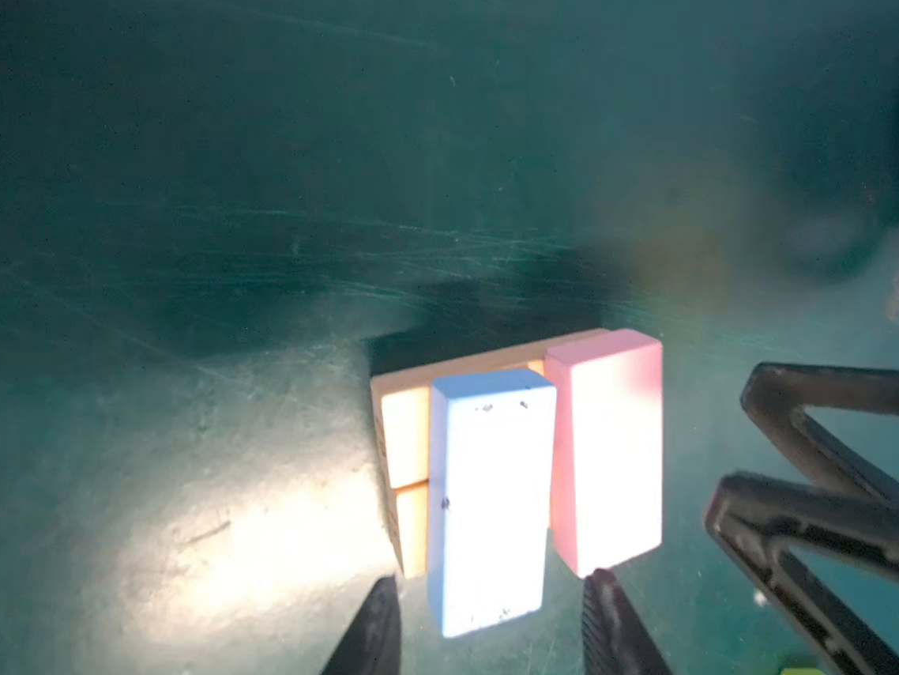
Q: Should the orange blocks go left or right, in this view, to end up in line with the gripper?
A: right
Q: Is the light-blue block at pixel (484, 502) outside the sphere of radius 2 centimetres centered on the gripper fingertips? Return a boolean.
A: True
